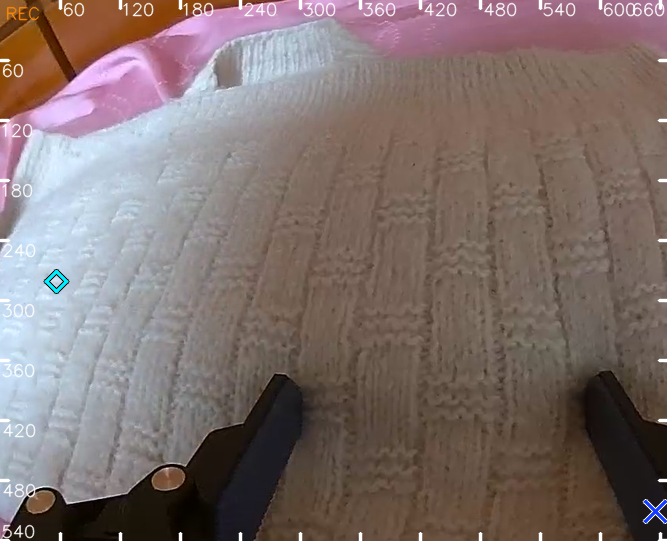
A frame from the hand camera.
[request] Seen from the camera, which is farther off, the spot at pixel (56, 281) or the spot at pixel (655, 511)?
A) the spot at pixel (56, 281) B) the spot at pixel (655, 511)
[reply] A
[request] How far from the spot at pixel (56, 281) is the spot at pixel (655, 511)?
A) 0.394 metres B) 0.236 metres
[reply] B
